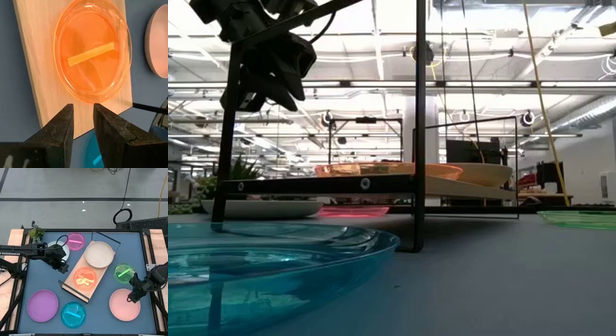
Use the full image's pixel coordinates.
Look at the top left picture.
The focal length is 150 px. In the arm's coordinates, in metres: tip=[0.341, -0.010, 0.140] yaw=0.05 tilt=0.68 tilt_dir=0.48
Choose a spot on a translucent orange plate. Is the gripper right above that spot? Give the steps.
Translucent orange plate: at (82, 35)
Where the gripper would land: (22, 92)
Gap right in the image ≈ 0.075 m
Gap up in the image ≈ 0.083 m
Image right, in the arm's axes = (cos(yaw), sin(yaw)) = (cos(0.05), sin(0.05)) = (0.999, 0.050)
Image up, in the arm's axes = (-sin(yaw), cos(yaw)) = (-0.050, 0.999)
Move = gap right × image right + gap up × image up = 0.075 × (0.999, 0.050) + 0.083 × (-0.050, 0.999) = (0.071, 0.087) m
Target = tip + move = (0.341, -0.010) + (0.071, 0.087) = (0.412, 0.077) m
Length of the move = √(0.071² + 0.087²) = 0.112 m
Lined up (within 0.02 m)? 0.112 ≥ 0.02, so no
